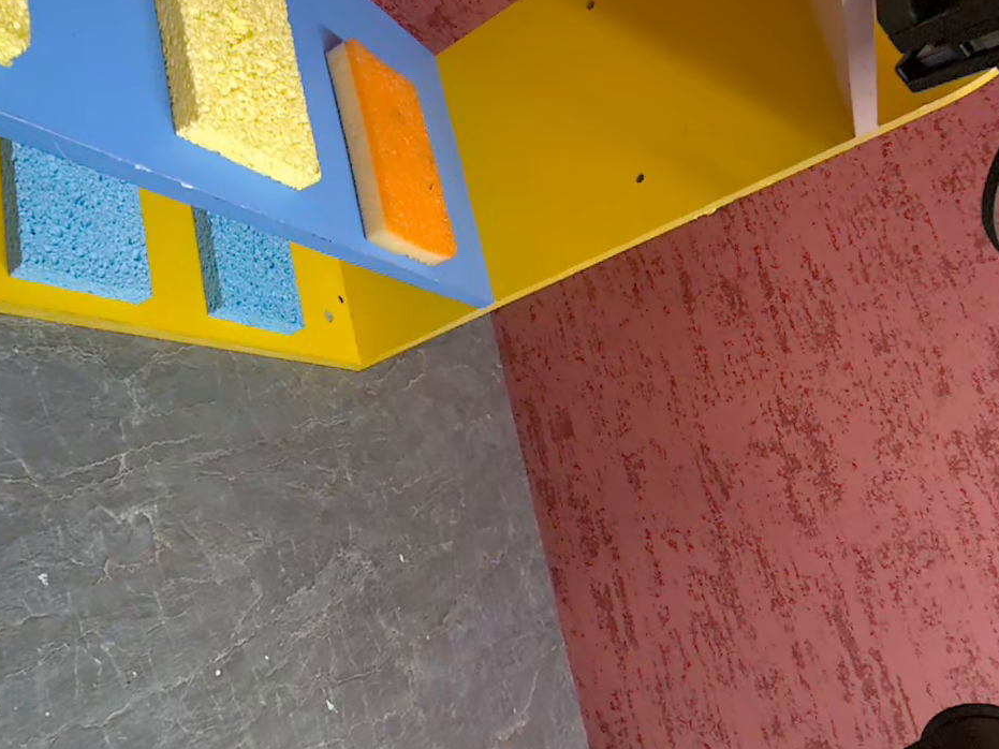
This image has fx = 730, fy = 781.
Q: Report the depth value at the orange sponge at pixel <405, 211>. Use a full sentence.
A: The distance between the lens and the orange sponge at pixel <405, 211> is 42.4 centimetres.
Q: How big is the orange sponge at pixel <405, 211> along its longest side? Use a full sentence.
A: The real-world length of the orange sponge at pixel <405, 211> comes to approximately 12.5 centimetres.
